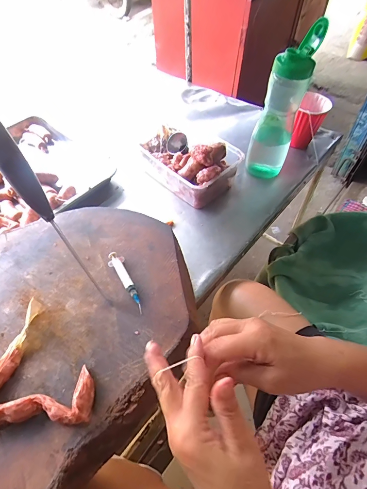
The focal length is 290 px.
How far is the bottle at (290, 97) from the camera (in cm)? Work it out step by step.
Opposite edges: (319, 18), (266, 178)
Actual size ≈ 35.8 cm
Size in the image = √((319 - 266)² + (178 - 18)²) = 169 px
Distance = focal length × actual size / size in the image = 290 × 35.8 / 169 = 61.4 cm
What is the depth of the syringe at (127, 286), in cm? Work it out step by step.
Opposite edges: (108, 256), (141, 306)
Actual size ≈ 9.1 cm
Size in the image = √((141 - 108)² + (306 - 256)²) = 60 px
Distance = focal length × actual size / size in the image = 290 × 9.1 / 60 = 44.0 cm
